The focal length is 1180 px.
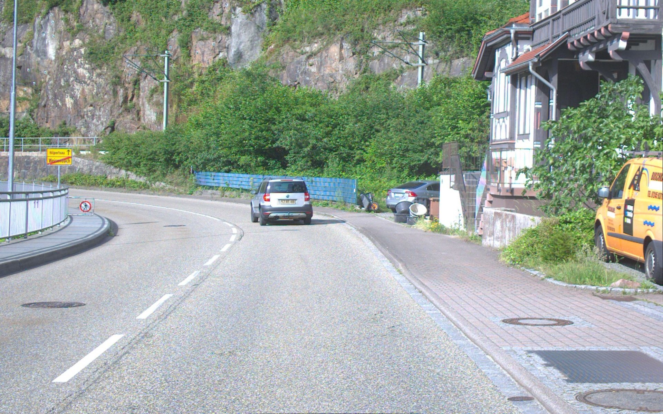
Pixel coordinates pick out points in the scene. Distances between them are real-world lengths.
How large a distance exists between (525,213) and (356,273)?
493 centimetres

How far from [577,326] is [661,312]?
82.4 inches

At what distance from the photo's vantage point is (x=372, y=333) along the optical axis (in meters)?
12.8

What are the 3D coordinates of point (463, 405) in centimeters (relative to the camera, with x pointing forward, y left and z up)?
(851, -96, -145)

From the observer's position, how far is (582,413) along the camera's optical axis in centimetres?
797

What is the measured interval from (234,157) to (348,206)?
57.4 feet

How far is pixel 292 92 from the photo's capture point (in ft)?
215

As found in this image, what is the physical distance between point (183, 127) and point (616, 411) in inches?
2683

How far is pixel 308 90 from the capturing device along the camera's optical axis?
216 ft

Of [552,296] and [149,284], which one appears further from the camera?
[149,284]

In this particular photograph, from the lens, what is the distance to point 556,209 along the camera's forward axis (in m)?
22.6

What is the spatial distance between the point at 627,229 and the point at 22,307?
980 centimetres

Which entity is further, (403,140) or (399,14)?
(399,14)

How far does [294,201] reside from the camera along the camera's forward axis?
39.7 m

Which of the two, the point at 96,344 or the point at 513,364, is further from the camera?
the point at 96,344

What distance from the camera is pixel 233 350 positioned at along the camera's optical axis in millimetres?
11431

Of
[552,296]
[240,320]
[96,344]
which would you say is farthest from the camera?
[552,296]

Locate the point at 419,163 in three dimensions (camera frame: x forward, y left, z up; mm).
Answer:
(58990, -4506, 1945)

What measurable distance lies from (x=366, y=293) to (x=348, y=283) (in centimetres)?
176

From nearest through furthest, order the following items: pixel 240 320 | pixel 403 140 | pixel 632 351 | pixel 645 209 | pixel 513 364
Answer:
pixel 513 364, pixel 632 351, pixel 240 320, pixel 645 209, pixel 403 140

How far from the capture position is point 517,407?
8419 mm

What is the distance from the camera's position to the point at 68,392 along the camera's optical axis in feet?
29.6

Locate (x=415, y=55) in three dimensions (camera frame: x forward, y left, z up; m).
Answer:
(77.01, -5.59, 9.52)
